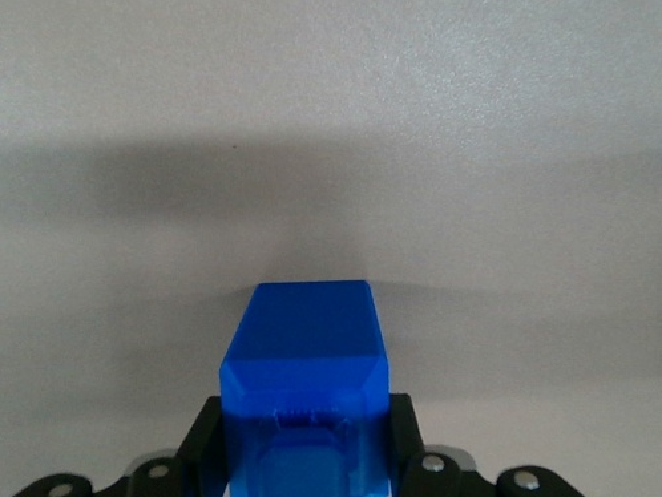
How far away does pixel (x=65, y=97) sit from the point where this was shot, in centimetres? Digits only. 18.7
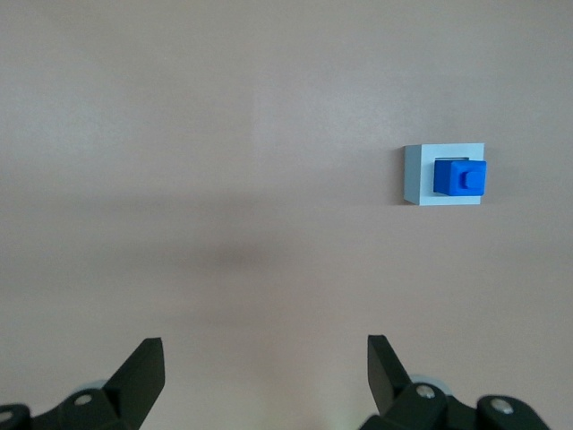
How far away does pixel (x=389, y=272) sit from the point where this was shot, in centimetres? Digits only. 61.6
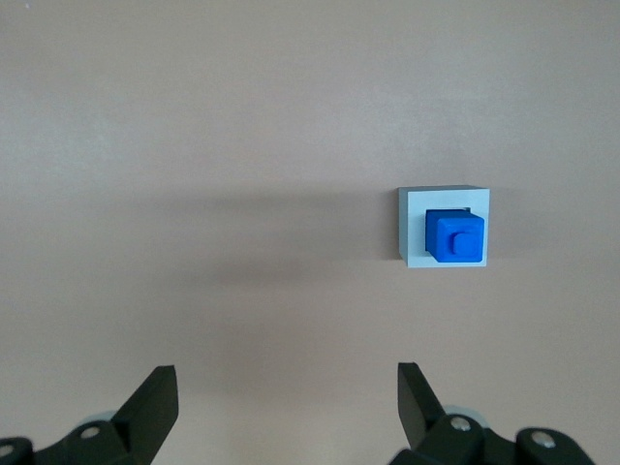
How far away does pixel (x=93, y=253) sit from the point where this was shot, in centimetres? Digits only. 55.7
